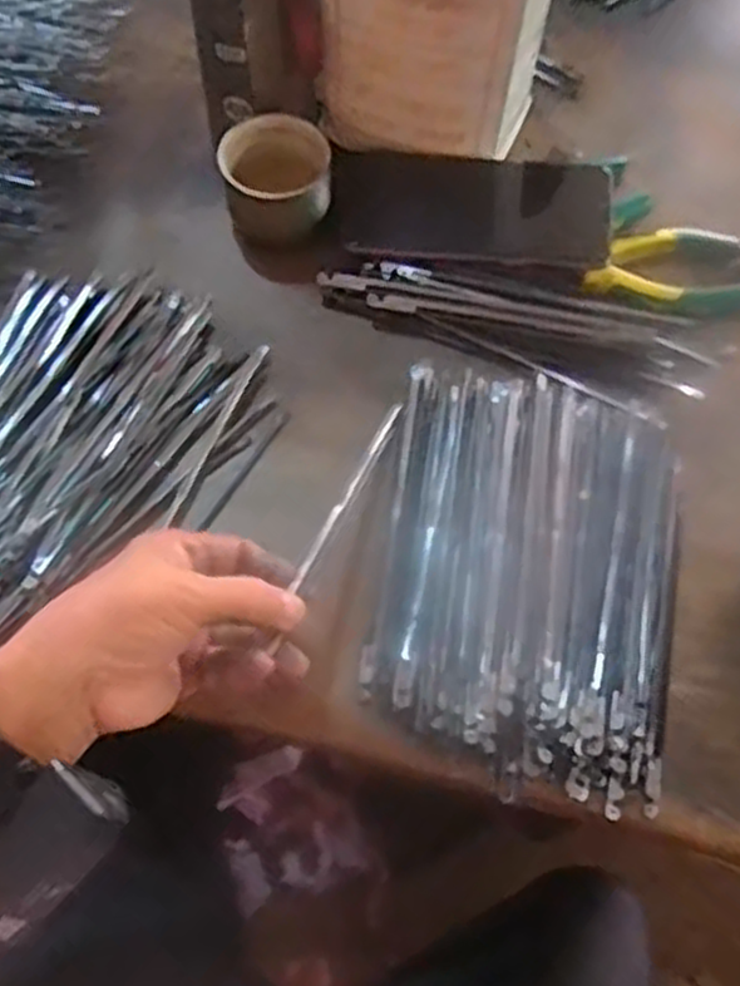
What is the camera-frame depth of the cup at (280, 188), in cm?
54.4
